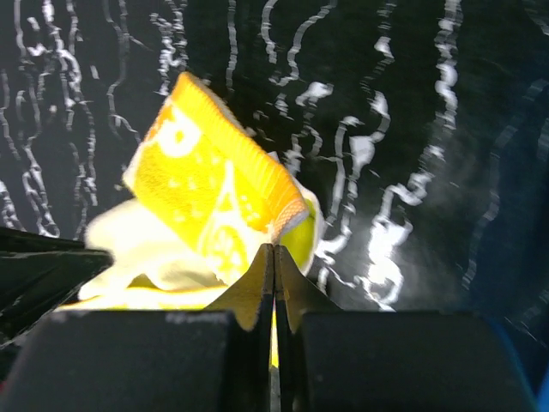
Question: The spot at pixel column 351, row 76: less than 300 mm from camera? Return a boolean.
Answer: True

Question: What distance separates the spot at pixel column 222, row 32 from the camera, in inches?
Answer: Roughly 9 in.

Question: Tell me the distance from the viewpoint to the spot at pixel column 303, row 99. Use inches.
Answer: 9 in.

